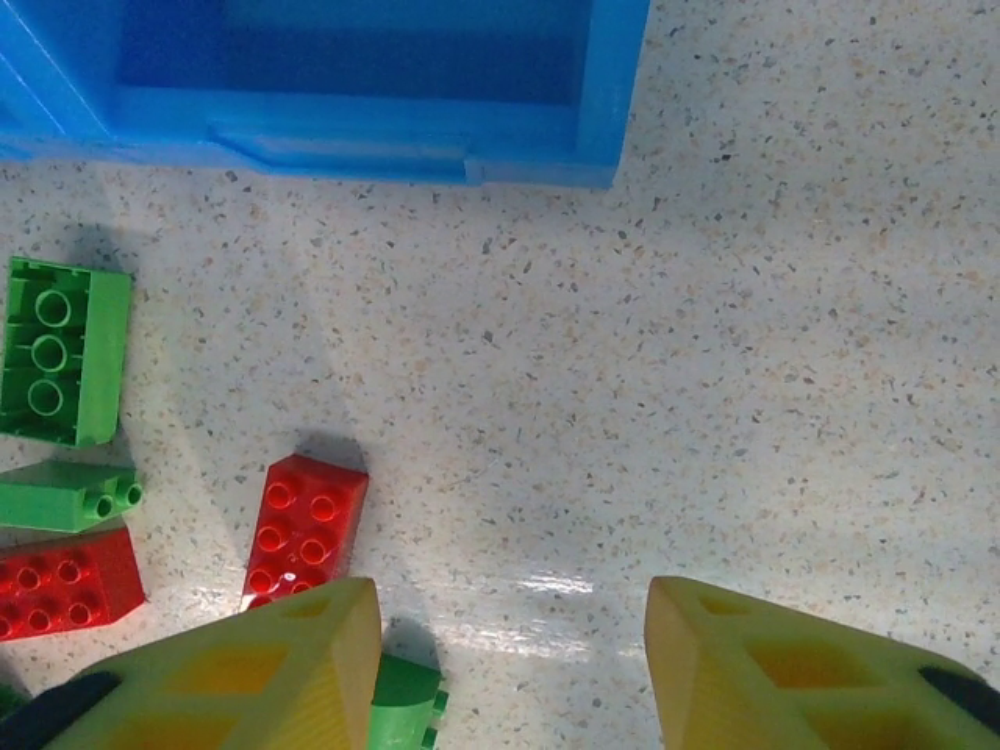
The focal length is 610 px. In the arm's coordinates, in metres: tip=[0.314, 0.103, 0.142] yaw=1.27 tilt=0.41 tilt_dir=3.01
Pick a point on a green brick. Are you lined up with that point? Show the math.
Green brick: at (53, 496)
Where the gripper would land: (535, 456)
Offset right in the picture ≈ -0.163 m
Offset up in the picture ≈ -0.010 m
Picture right, in the arm's axes = (cos(yaw), sin(yaw)) = (cos(1.27), sin(1.27)) = (0.296, 0.955)
Picture up, in the arm's axes = (-sin(yaw), cos(yaw)) = (-0.955, 0.296)
Move = offset right × picture right + offset up × picture up = -0.163 × (0.296, 0.955) + (-0.010) × (-0.955, 0.296) = (-0.039, -0.159) m
Goal = tip + move = (0.314, 0.103) + (-0.039, -0.159) = (0.275, -0.056) m
Distance to move = √((-0.039)² + (-0.159)²) = 0.164 m
Lined up (within 0.02 m)? 0.164 ≥ 0.02, so no
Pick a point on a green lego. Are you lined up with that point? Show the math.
Green lego: at (67, 313)
Where the gripper would land: (535, 456)
Offset right in the picture ≈ -0.161 m
Offset up in the picture ≈ 0.053 m
Picture right, in the arm's axes = (cos(yaw), sin(yaw)) = (cos(1.27), sin(1.27)) = (0.296, 0.955)
Picture up, in the arm's axes = (-sin(yaw), cos(yaw)) = (-0.955, 0.296)
Move = offset right × picture right + offset up × picture up = -0.161 × (0.296, 0.955) + 0.053 × (-0.955, 0.296) = (-0.098, -0.138) m
Goal = tip + move = (0.314, 0.103) + (-0.098, -0.138) = (0.216, -0.035) m
Distance to move = √((-0.098)² + (-0.138)²) = 0.169 m
Lined up (within 0.02 m)? 0.169 ≥ 0.02, so no
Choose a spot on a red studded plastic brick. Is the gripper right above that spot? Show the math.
Red studded plastic brick: at (310, 507)
Where the gripper would land: (535, 456)
Offset right in the picture ≈ -0.076 m
Offset up in the picture ≈ -0.014 m
Picture right, in the arm's axes = (cos(yaw), sin(yaw)) = (cos(1.27), sin(1.27)) = (0.296, 0.955)
Picture up, in the arm's axes = (-sin(yaw), cos(yaw)) = (-0.955, 0.296)
Move = offset right × picture right + offset up × picture up = -0.076 × (0.296, 0.955) + (-0.014) × (-0.955, 0.296) = (-0.009, -0.077) m
Goal = tip + move = (0.314, 0.103) + (-0.009, -0.077) = (0.305, 0.026) m
Distance to move = √((-0.009)² + (-0.077)²) = 0.078 m
Lined up (within 0.02 m)? 0.078 ≥ 0.02, so no
